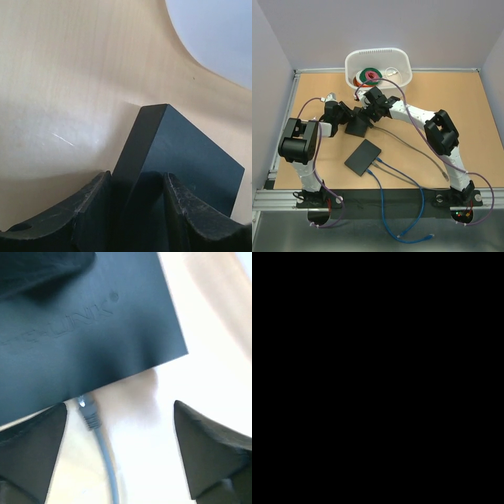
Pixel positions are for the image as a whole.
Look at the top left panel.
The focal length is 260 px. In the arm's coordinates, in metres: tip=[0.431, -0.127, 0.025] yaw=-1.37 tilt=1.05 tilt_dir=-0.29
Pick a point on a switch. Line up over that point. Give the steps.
Switch: pixel (177, 160)
Going straight down, the gripper lands at: (136, 177)
Error right in the picture ≈ 0.023 m
Error up in the picture ≈ 0.010 m
Picture right, in the arm's axes = (cos(yaw), sin(yaw)) = (cos(-1.37), sin(-1.37)) = (0.199, -0.980)
Picture up, in the arm's axes = (-sin(yaw), cos(yaw)) = (0.980, 0.199)
Move = error right × picture right + error up × picture up = 0.023 × (0.199, -0.980) + 0.010 × (0.980, 0.199) = (0.014, -0.021) m
New position = tip + move = (0.431, -0.127) + (0.014, -0.021) = (0.445, -0.148) m
Length of the move = √(0.014² + (-0.021)²) = 0.025 m
Already lined up (within 0.02 m)? 0.025 ≥ 0.02, so no
